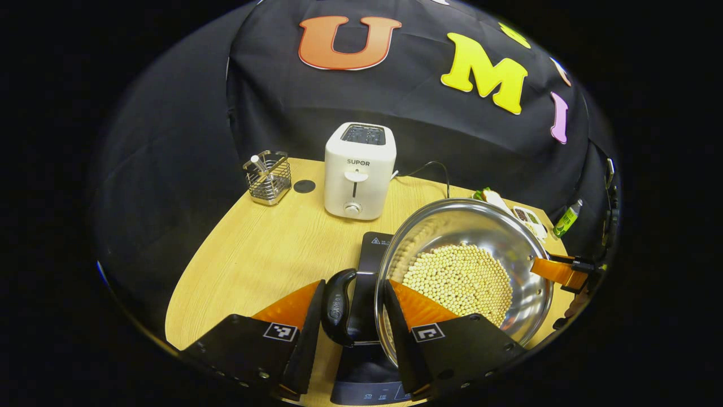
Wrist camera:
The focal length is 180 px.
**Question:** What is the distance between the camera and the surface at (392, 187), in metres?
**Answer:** Maybe 0.481 metres.

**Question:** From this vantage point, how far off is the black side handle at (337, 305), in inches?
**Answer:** It's roughly 4.5 inches from the lens.

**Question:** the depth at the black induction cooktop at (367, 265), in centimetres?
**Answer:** That's 22.7 centimetres.

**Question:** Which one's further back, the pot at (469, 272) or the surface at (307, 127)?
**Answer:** The surface at (307, 127), it's more distant.

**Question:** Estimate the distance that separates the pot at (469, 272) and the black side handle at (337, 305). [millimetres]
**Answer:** Straight line: 189 millimetres.

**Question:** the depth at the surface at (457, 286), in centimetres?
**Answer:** Depth: 18.5 centimetres.

